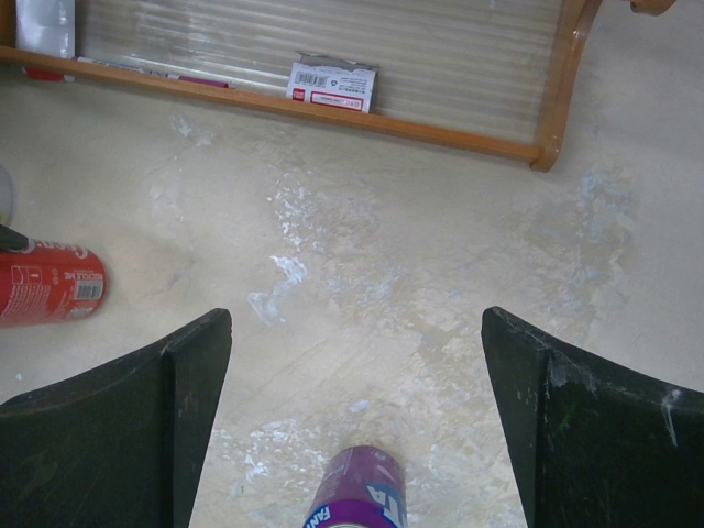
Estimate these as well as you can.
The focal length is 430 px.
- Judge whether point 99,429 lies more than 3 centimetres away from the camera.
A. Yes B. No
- A
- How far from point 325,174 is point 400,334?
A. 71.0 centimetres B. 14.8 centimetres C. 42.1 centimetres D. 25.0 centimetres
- B
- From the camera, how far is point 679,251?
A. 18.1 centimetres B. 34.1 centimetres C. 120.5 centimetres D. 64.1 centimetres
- B
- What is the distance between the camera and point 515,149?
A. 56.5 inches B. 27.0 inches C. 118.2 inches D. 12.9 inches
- D
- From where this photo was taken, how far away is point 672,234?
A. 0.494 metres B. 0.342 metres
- B
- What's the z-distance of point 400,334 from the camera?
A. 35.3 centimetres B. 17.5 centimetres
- A
